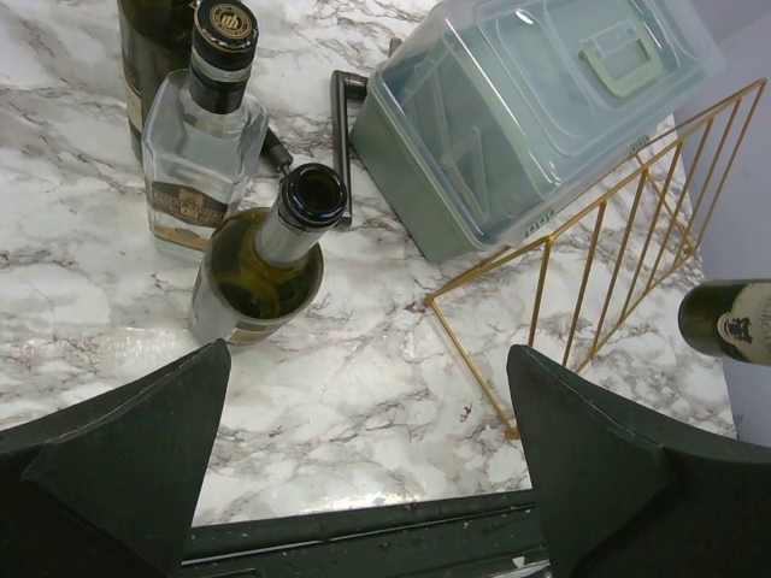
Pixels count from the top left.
Closer to the TCP: the uncorked green bottle at column 271, row 259 or the held bottle at column 728, row 318? Answer: That's the uncorked green bottle.
If the gripper moves 5 inches in the direction it points, is it still short of the translucent bluish lidded box at column 542, row 110, or not? Yes or no? Answer: Yes
